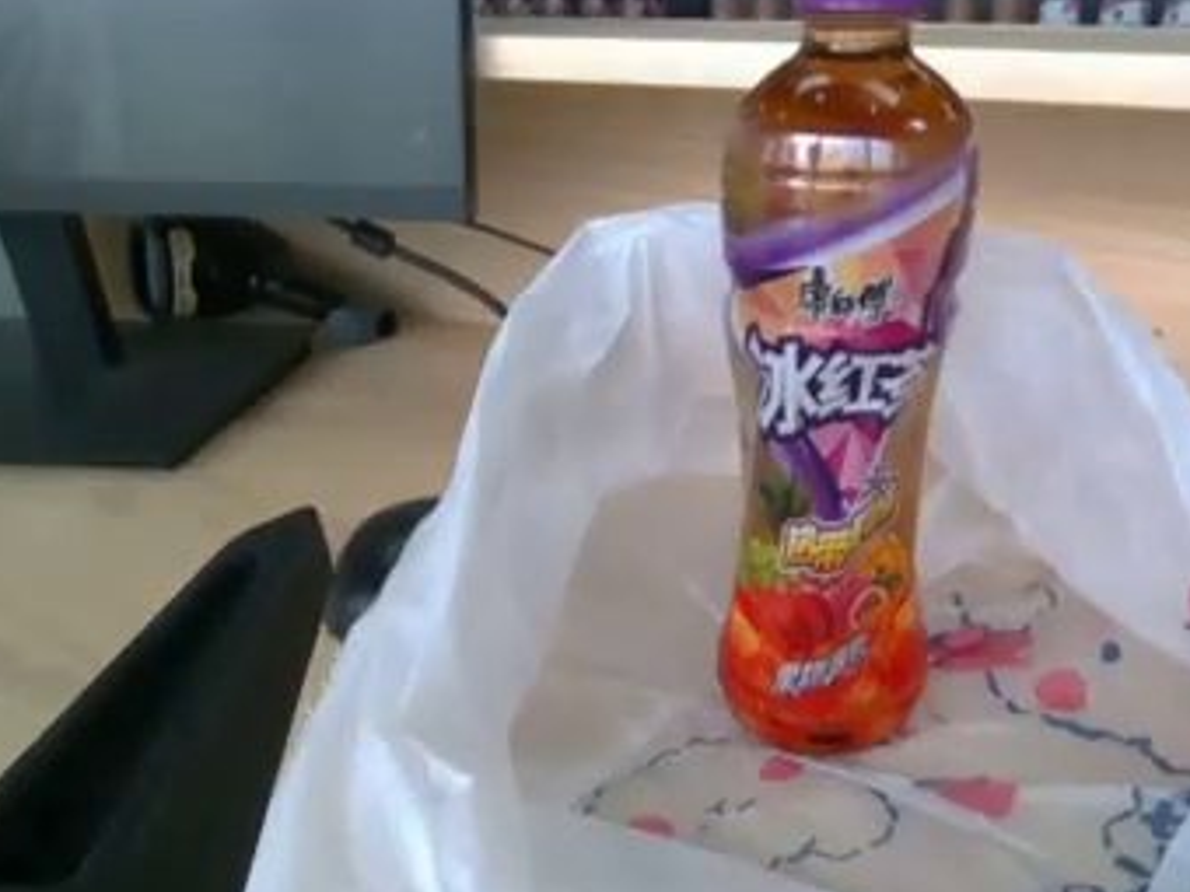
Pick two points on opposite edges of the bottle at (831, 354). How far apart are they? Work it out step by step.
Physical size ≈ 5.2 cm
Edge pixels: (731, 354), (938, 355)
Size in the image = √((938 − 731)² + (355 − 354)²) = 207 px
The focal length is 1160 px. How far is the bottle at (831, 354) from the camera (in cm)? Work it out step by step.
Distance = focal length × physical size ÷ size in the image = 1160 × 5.2 ÷ 207 = 29.1 cm
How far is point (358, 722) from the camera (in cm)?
27.6
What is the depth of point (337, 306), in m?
0.702
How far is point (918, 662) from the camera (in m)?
0.352
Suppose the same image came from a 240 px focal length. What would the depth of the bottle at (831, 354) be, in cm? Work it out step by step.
Distance = focal length × physical size ÷ size in the image = 240 × 5.2 ÷ 207 = 6.0 cm
